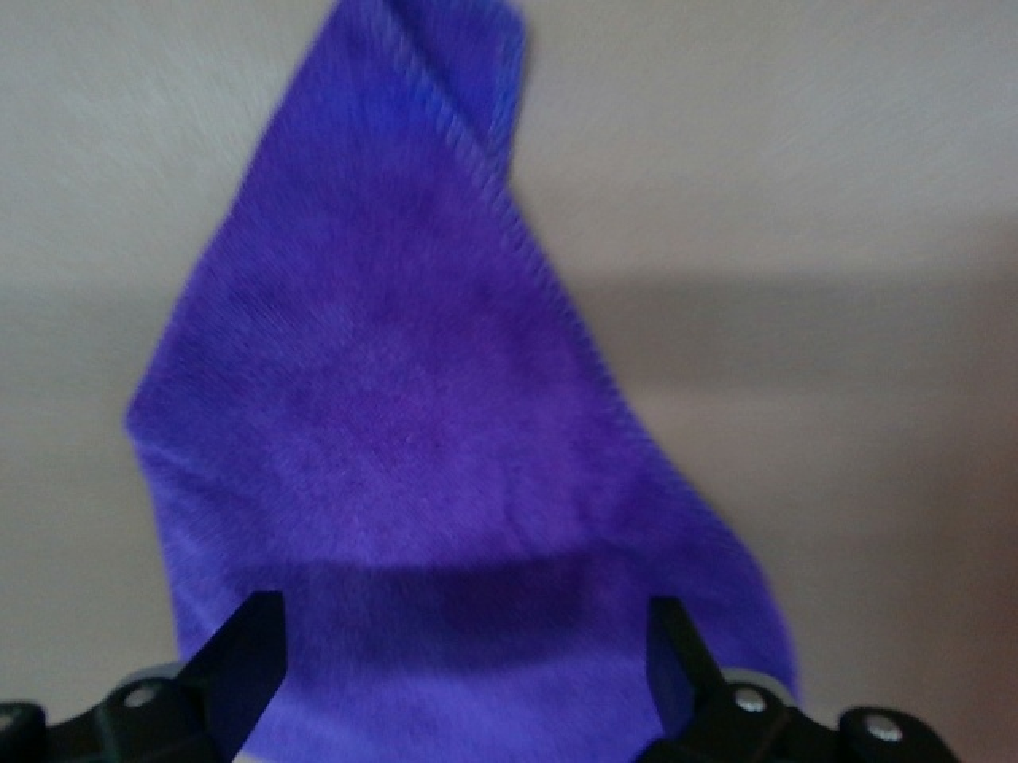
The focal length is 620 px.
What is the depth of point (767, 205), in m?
0.156
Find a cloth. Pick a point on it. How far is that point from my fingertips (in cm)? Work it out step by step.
Where the fingertips would meet: pixel (472, 607), depth ≈ 16.4 cm
Cloth: pixel (430, 444), depth ≈ 16.7 cm
Ahead = object depth − fingertip depth = 16.7 − 16.4 = 0.3 cm
Right of the fingertips ≈ -1.2 cm
Down from the fingertips ≈ -4.3 cm
Distance = √(ahead² + right² + down²) = √(0.3² + (-1.2)² + (-4.3)²) = 4.5 cm
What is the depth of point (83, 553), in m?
0.184
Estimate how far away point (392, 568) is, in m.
0.173
